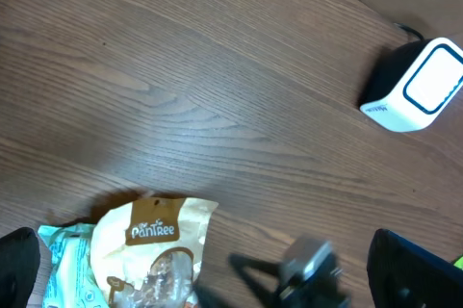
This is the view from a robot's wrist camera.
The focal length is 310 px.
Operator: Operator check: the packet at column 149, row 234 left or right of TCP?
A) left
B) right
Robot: A)
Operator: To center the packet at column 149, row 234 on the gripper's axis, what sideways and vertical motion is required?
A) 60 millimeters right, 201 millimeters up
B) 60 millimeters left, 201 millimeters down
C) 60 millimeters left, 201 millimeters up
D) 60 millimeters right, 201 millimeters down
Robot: B)
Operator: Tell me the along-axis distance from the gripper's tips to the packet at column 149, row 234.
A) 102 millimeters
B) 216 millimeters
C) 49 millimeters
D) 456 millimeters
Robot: B)
